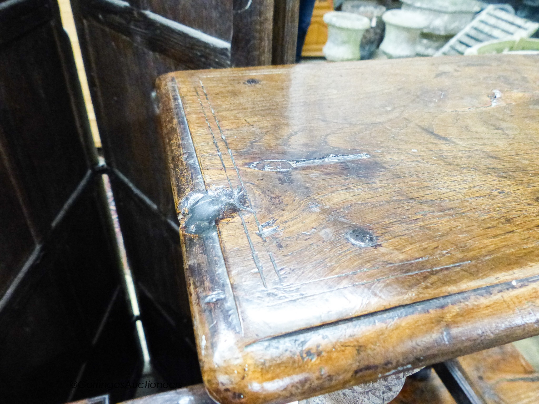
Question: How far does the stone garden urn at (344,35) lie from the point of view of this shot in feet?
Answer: about 11.3 ft

